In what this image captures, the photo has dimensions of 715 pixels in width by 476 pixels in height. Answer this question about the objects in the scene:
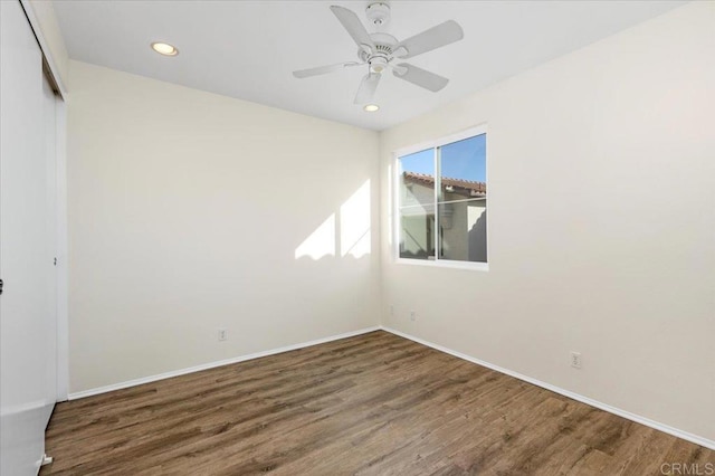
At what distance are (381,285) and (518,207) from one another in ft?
6.88

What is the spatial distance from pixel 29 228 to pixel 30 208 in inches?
4.2

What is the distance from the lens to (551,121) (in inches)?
104

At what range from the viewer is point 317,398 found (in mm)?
2564

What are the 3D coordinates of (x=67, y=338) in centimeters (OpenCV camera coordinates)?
(-223, 77, 253)

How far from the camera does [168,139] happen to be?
2951 mm

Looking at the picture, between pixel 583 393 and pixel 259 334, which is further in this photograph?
pixel 259 334

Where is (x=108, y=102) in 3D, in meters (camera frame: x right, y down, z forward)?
(-2.04, -1.11, 2.69)

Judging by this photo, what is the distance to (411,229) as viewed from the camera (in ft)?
13.8

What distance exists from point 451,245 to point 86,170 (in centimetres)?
344

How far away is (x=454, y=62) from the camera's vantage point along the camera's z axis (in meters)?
2.64

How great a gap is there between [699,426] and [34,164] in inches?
158

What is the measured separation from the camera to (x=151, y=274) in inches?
113

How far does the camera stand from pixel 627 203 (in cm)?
226

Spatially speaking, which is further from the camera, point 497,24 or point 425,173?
point 425,173

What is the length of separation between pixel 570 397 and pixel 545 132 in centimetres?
210

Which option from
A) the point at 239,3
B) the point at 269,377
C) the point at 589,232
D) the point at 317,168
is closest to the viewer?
the point at 239,3

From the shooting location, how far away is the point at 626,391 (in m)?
2.27

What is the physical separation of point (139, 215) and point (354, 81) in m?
2.22

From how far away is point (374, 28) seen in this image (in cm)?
217

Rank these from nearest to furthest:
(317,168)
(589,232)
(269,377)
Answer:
(589,232) < (269,377) < (317,168)

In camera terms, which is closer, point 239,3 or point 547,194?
point 239,3

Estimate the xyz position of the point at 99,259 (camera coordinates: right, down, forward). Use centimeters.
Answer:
(-209, 18, 267)
